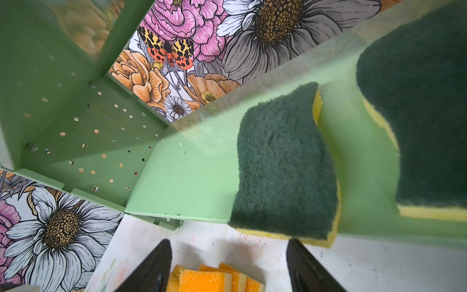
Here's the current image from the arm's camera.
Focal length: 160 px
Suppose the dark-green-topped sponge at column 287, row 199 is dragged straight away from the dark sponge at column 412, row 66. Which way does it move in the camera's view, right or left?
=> left
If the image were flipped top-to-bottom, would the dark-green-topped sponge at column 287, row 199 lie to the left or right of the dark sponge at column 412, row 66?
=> left
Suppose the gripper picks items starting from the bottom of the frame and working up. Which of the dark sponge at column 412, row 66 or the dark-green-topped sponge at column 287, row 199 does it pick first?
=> the dark-green-topped sponge
